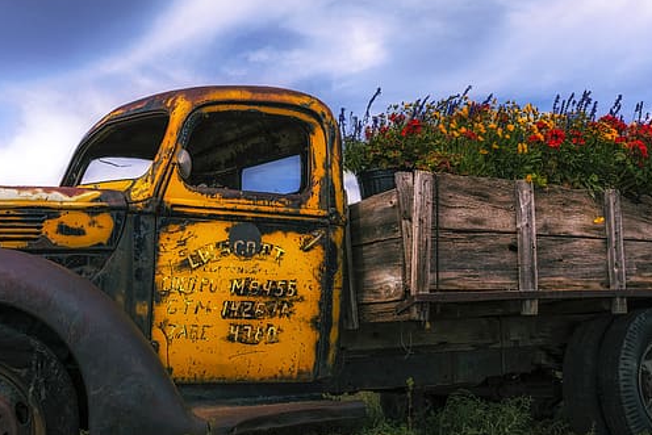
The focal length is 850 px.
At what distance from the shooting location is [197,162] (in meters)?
4.95

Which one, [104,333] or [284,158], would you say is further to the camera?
[284,158]

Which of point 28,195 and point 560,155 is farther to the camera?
point 560,155

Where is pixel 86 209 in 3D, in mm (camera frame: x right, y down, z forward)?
(-1240, -43, 4315)

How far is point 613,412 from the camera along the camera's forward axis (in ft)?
19.4

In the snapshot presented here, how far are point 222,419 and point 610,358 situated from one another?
9.98 feet

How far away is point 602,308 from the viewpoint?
6.19 m

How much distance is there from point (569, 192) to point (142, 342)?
3166 millimetres

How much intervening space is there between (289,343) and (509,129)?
2.26 m

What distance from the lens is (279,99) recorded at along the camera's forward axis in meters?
4.93

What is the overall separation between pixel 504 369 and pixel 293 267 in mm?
2061

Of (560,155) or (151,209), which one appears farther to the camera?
(560,155)

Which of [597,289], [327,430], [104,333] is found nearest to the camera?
[104,333]

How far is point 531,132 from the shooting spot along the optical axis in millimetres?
6058

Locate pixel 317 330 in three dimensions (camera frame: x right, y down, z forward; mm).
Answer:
(-51, 644, 4835)

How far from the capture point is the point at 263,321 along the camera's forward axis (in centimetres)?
464

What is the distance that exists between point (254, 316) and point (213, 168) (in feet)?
3.20

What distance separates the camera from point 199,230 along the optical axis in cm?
450

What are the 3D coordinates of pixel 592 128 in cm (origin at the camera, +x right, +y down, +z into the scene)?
(191, -64, 639)

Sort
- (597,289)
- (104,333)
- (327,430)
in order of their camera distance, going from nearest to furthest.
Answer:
1. (104,333)
2. (327,430)
3. (597,289)

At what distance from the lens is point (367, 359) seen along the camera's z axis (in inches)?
208

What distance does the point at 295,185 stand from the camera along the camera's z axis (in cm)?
492

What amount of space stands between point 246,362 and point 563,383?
2711mm
